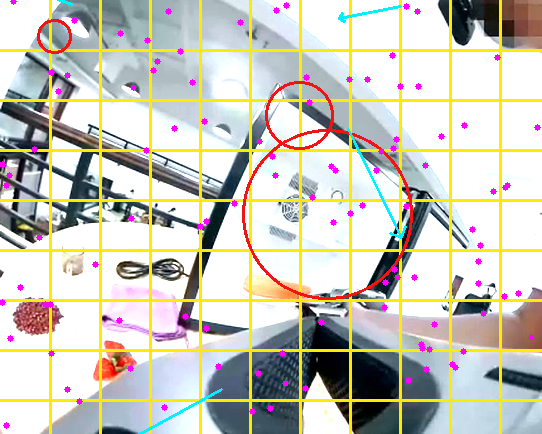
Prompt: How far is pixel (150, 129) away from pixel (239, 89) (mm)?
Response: 3940 millimeters

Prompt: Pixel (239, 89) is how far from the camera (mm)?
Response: 2285 millimeters

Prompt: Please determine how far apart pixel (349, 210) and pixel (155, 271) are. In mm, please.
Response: 591 millimeters

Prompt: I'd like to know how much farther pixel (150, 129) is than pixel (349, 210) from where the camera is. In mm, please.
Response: 4258 millimeters

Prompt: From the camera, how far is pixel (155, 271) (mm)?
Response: 476 millimeters

